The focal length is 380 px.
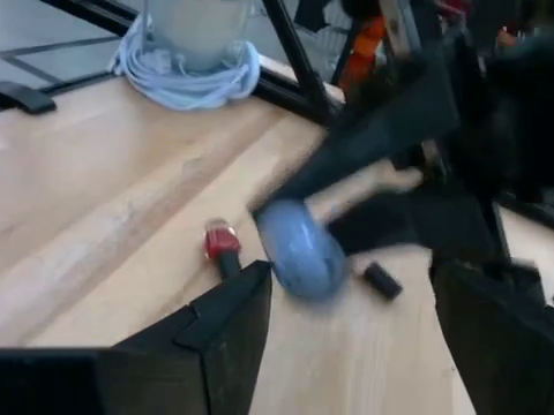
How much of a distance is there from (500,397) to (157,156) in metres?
0.331

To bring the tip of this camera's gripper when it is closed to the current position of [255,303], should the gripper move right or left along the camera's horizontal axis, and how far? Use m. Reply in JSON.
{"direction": "left", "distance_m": 0.026}

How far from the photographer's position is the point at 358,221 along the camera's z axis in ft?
0.422

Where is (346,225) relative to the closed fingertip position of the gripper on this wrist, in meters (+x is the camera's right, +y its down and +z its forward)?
(0.003, -0.013, 0.021)

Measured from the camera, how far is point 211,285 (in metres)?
0.254

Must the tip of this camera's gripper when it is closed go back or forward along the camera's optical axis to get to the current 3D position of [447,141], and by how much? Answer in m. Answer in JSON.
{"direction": "forward", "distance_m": 0.031}

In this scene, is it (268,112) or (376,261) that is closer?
(376,261)

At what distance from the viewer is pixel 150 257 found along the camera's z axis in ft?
0.849

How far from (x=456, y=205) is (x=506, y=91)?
0.137 ft

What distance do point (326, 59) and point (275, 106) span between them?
2122 millimetres

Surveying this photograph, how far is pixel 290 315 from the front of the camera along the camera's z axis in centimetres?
25.1

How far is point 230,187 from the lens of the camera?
13.54 inches

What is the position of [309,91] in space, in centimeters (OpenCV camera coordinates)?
(4.5, -15.5, 49.8)

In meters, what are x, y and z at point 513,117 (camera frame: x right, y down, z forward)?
(0.079, -0.030, 0.117)

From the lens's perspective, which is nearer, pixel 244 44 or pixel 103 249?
pixel 103 249

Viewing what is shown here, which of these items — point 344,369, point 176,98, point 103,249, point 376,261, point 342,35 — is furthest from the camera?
point 342,35

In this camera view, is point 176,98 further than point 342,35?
No

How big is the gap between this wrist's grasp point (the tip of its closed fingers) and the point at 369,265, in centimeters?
19.8

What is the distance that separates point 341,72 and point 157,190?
2.260 meters

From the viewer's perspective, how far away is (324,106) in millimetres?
498

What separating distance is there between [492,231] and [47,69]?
8.142 feet

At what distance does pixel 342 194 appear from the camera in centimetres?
37.4

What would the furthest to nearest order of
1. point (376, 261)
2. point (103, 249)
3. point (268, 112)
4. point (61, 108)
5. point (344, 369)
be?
point (268, 112) > point (61, 108) > point (376, 261) > point (103, 249) > point (344, 369)

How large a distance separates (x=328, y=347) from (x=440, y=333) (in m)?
0.097

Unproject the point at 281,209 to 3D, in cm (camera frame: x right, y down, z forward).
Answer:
(0.2, 0.1, 11.5)

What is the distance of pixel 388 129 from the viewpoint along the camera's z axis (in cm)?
12.0

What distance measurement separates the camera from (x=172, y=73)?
0.432 m
